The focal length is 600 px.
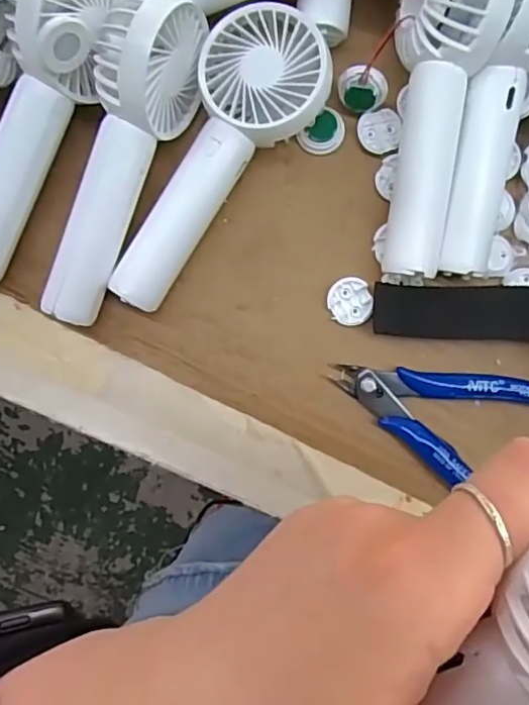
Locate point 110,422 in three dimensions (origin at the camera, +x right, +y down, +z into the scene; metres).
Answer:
(-0.073, 0.033, 0.284)

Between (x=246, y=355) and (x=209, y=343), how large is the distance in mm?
19

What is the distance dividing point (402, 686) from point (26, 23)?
25.8 centimetres

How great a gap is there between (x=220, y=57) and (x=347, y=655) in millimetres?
245

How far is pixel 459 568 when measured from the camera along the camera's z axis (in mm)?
116

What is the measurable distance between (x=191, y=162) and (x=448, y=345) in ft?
0.487

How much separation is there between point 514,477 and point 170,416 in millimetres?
187

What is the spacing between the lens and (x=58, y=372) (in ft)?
0.934

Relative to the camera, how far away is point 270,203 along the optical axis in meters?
0.287

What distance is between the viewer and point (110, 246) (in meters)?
0.266

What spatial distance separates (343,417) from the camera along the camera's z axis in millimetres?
283

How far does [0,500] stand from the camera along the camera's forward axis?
990 millimetres

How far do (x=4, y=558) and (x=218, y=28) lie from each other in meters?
0.957

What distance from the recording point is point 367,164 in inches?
11.34

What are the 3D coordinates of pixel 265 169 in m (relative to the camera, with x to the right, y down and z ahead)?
(0.000, -0.088, 0.287)

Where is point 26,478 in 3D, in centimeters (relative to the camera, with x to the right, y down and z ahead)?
(-39.2, 20.7, 99.1)

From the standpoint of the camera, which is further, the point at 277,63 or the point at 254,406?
the point at 254,406

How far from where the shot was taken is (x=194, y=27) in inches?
10.05

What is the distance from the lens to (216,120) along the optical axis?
0.851ft

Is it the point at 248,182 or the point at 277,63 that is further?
the point at 248,182
